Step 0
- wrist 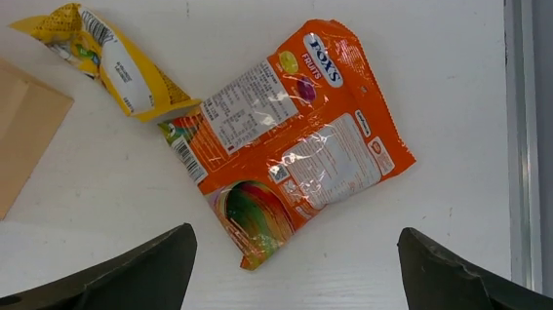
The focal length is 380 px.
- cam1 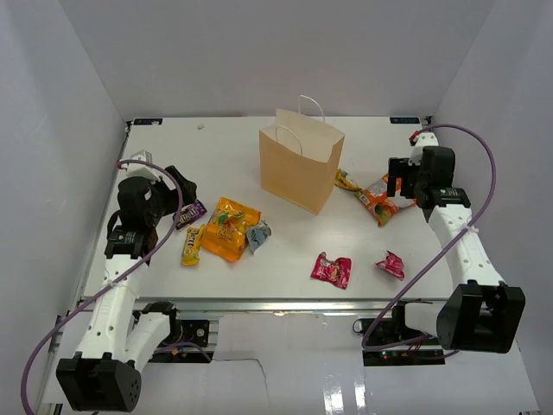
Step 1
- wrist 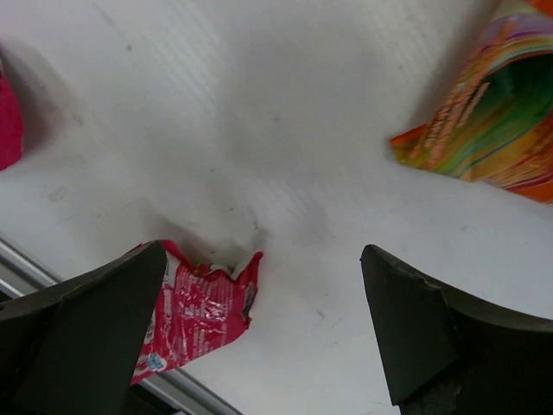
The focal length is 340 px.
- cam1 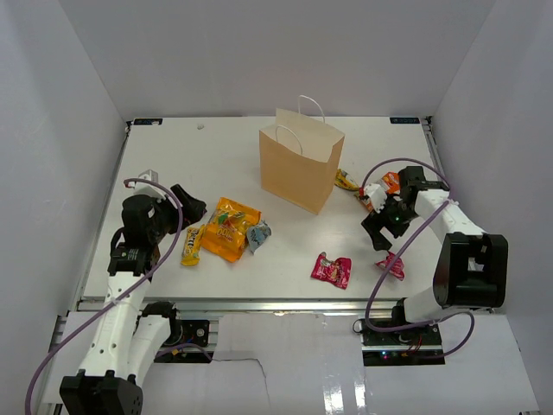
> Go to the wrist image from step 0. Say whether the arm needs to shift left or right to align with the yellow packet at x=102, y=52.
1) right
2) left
2
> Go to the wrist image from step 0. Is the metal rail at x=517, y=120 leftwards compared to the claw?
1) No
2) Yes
1
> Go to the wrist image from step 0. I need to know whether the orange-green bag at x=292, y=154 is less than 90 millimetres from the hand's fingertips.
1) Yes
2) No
2
